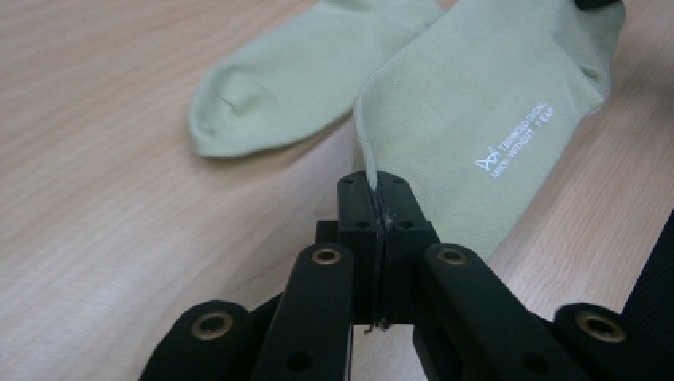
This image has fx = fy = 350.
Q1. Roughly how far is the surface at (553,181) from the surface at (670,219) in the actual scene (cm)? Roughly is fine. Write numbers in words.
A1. Six centimetres

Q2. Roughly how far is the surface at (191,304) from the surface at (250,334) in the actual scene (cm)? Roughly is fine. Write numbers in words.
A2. Nine centimetres

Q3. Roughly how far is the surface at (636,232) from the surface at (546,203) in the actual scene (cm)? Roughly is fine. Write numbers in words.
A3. Five centimetres

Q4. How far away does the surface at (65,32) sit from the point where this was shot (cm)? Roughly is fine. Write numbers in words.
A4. Nineteen centimetres

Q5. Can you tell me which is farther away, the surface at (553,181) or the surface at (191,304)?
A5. The surface at (553,181)

